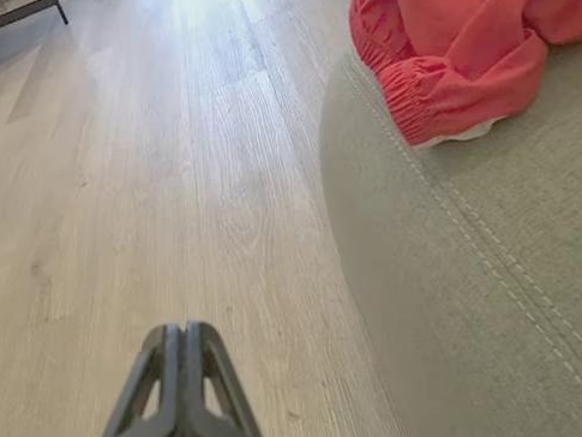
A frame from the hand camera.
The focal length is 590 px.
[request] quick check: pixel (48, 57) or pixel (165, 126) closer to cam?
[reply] pixel (165, 126)
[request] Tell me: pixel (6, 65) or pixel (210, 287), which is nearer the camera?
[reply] pixel (210, 287)
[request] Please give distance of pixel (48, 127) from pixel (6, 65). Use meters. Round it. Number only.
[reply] 0.8
